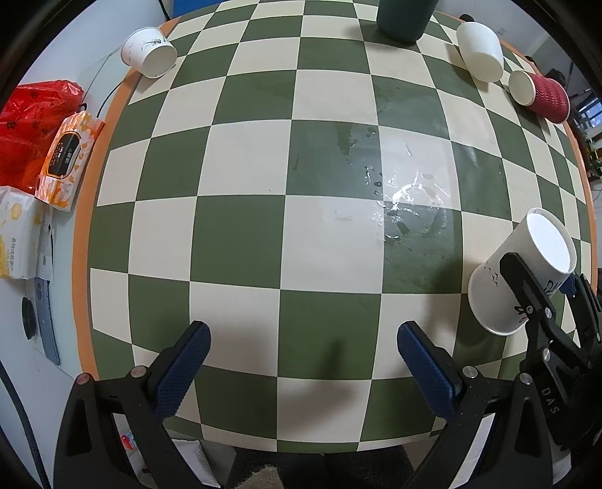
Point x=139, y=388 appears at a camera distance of 5.2 centimetres.
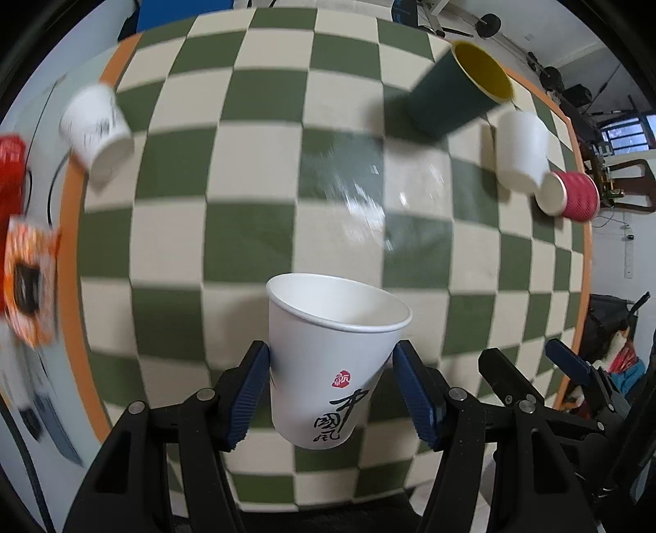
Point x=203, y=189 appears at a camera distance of 17.4 centimetres.
